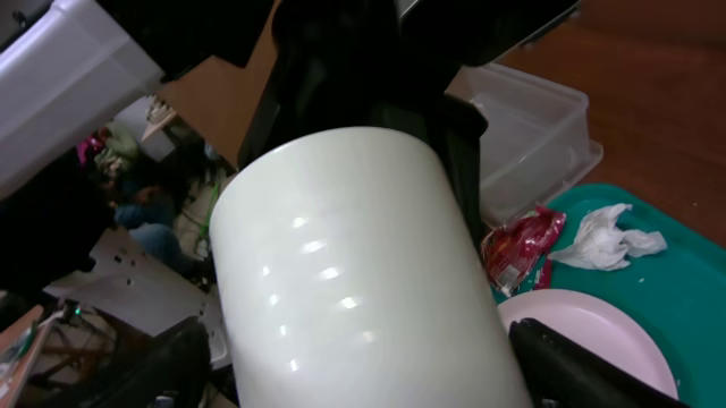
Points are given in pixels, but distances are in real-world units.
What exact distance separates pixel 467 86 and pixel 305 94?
662 mm

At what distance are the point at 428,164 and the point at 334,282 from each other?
41 millimetres

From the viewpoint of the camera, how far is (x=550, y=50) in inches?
28.31

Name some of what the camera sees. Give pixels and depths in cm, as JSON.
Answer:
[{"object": "cup", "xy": [353, 261], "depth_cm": 7.1}, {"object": "tissue", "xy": [614, 231], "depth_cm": 40.1}]

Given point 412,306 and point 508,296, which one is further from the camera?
point 508,296

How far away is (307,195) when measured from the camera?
0.078 metres

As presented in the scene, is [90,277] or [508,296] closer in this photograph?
[90,277]

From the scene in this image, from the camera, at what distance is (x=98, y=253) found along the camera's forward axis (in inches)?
12.39

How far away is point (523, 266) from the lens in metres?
0.455

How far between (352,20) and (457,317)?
11.0 centimetres

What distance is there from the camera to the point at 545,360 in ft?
0.254

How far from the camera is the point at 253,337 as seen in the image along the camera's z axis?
0.075 metres

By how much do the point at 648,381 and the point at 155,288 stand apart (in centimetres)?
46.6

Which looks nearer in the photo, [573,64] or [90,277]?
[90,277]

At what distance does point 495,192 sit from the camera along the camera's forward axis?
48.6 cm

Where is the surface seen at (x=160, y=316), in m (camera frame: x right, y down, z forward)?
(-0.201, 0.115, 0.369)

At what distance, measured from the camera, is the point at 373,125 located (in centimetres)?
12.8

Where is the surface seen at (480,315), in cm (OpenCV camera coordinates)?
(2.4, 2.3, 7.5)
